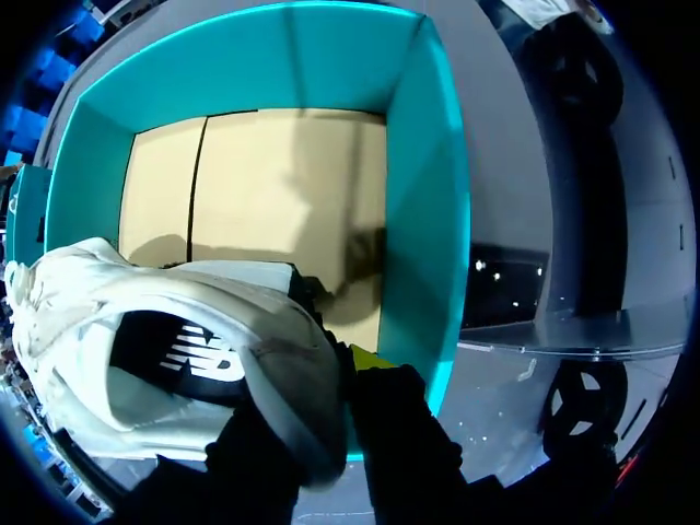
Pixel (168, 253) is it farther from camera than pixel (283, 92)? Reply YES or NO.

YES

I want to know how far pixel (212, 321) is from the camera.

7.9 centimeters

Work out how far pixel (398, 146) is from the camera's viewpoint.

17.9 centimeters

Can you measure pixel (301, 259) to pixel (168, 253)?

16.4 centimeters

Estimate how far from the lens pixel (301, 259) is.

22.6 centimeters

